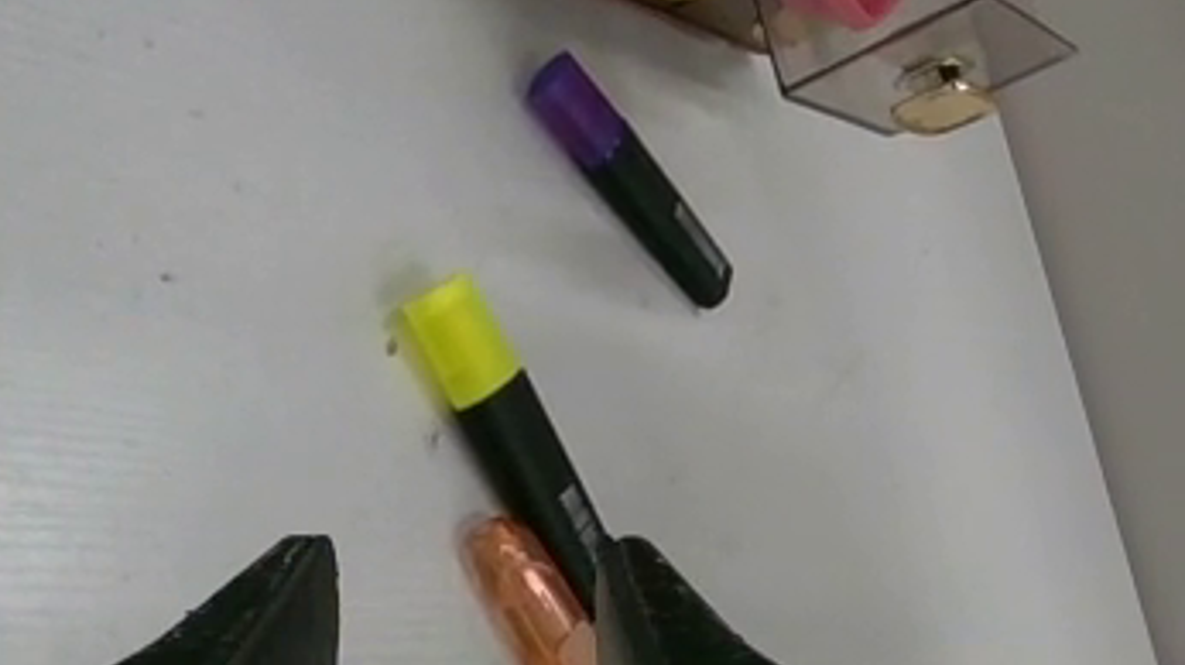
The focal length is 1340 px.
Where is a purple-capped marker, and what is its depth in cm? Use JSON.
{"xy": [573, 107], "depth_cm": 44.1}
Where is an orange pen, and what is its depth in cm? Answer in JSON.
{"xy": [525, 594], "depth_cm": 35.7}
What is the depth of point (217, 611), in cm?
11.7
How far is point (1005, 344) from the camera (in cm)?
72.0
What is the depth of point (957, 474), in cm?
61.9
